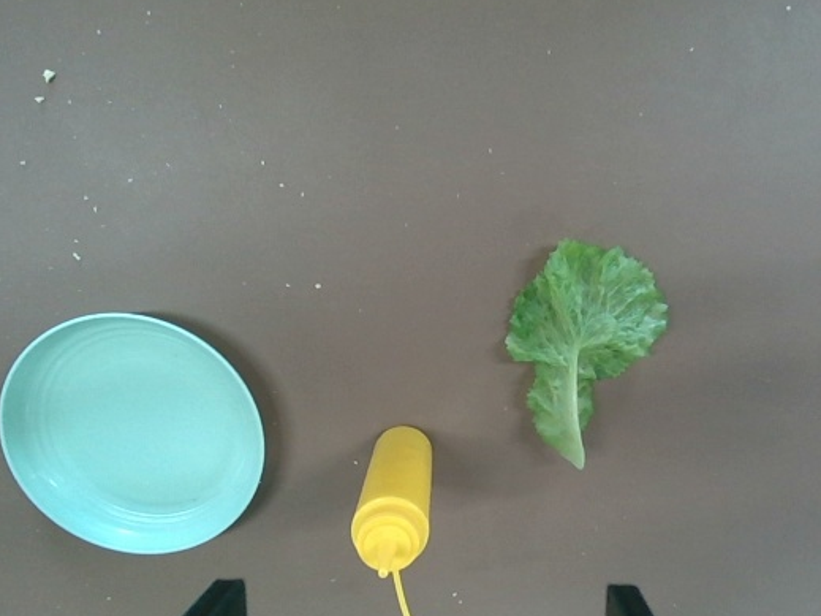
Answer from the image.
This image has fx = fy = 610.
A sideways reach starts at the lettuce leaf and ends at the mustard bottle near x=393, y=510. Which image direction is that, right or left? Left
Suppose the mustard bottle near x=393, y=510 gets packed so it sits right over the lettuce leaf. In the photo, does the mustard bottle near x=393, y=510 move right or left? Right
